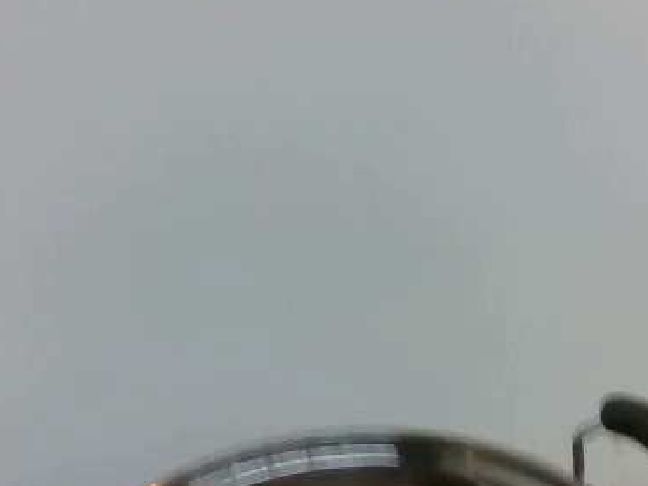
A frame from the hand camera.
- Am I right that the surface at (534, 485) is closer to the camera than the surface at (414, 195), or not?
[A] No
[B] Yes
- [B]
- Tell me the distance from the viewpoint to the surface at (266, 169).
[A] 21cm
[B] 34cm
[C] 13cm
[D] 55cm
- [D]
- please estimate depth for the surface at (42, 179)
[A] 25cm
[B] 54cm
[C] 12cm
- [B]
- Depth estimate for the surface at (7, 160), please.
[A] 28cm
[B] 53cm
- [B]
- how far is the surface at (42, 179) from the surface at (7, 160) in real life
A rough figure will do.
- 2cm
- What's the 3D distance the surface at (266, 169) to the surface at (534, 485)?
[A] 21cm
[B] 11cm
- [A]
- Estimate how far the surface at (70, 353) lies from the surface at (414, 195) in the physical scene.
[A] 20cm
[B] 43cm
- [A]
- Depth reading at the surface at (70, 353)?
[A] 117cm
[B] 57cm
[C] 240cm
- [B]
